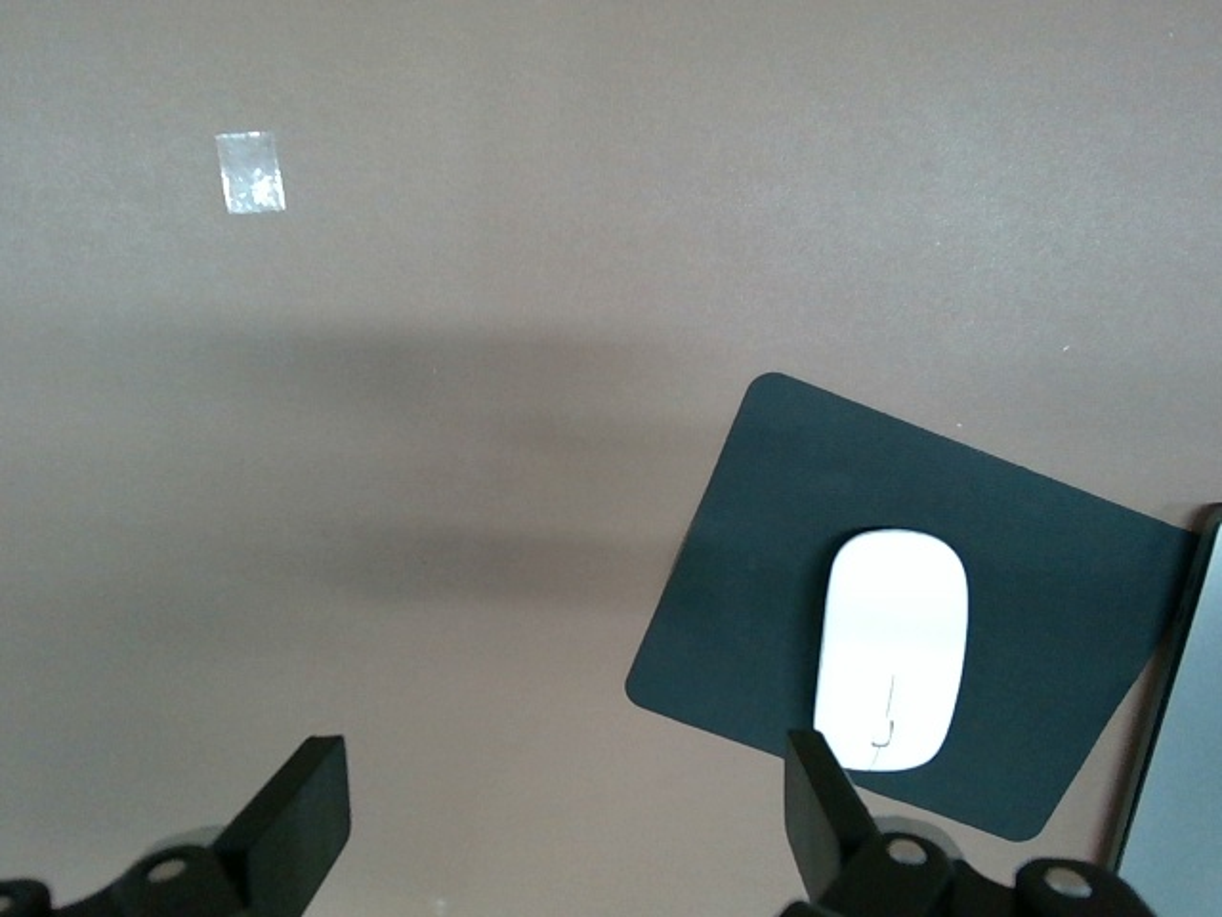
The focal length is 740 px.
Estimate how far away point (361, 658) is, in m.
0.31
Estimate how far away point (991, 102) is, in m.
0.24
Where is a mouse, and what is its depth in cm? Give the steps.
Pixel: (892, 650)
Edge pixels: (822, 643), (962, 658)
Size in the image = sqrt((962 - 822)^2 + (658 - 643)^2) = 141 px
True size ≈ 5.3 cm
Depth = focal length * true size / size in the image = 740 * 5.3 / 141 = 27.8 cm
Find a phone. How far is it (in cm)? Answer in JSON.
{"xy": [1173, 839], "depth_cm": 30.6}
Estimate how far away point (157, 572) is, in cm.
30.2
